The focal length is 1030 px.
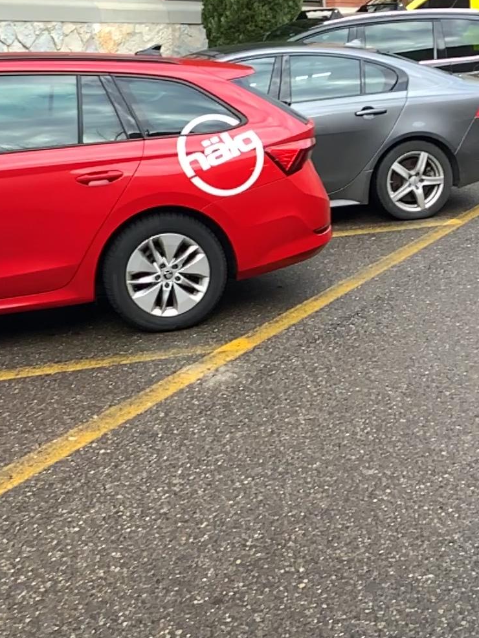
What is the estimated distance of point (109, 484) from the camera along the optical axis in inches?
144

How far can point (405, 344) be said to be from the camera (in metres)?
4.94

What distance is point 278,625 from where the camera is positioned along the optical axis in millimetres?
2747

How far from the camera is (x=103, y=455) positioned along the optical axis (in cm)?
390

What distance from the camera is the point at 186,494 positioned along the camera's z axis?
355 centimetres

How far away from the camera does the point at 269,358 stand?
486 cm

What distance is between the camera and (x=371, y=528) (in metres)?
3.22
